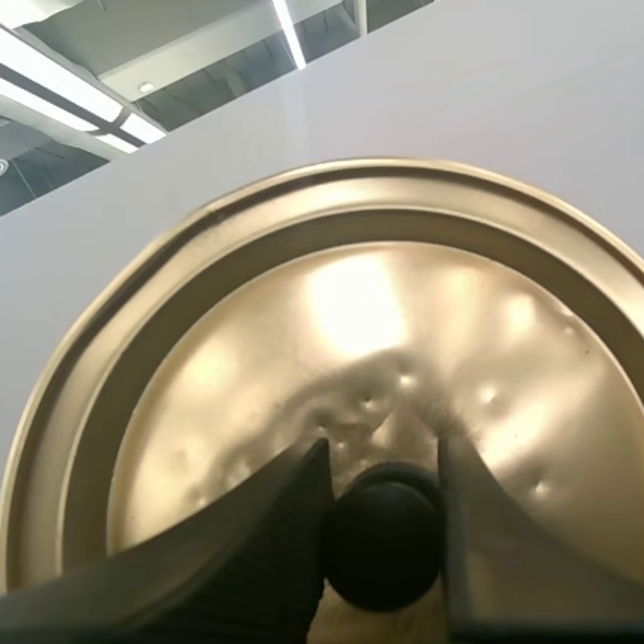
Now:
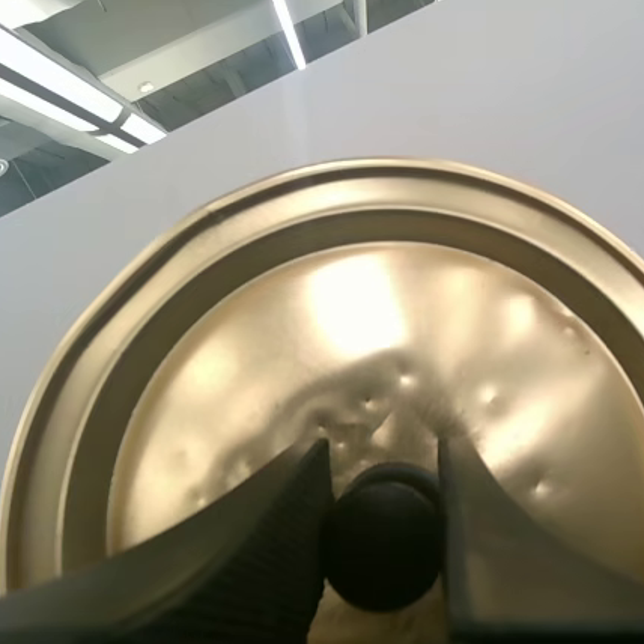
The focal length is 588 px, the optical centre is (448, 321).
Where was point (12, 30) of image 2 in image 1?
[12, 30]
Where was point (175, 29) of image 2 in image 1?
[175, 28]
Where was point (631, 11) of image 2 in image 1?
[632, 9]
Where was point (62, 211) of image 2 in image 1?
[61, 211]
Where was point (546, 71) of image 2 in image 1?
[548, 70]
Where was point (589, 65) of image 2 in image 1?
[590, 64]
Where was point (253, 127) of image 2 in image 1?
[253, 126]
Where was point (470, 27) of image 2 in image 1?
[470, 26]
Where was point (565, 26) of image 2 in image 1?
[566, 24]
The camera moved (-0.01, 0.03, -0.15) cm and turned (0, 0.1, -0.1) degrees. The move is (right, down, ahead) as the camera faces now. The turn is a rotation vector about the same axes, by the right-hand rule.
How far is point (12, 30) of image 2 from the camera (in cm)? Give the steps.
Match in image 1: (12, 30)
Lens distortion: small
With the camera's turn undone = (12, 30) rotated by (0, -0.1, 0.1) degrees = (11, 29)
Parallax in x = 11 - 12 = -1 px, too small to triangulate
Estimated depth ≈ 44.6 cm
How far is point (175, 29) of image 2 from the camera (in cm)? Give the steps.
Match in image 1: (175, 28)
Lens distortion: small
With the camera's turn undone = (175, 28) rotated by (0, -0.1, 0.1) degrees = (174, 27)
Parallax in y = 27 - 29 = -2 px, too small to triangulate
Estimated depth ≈ 43.2 cm
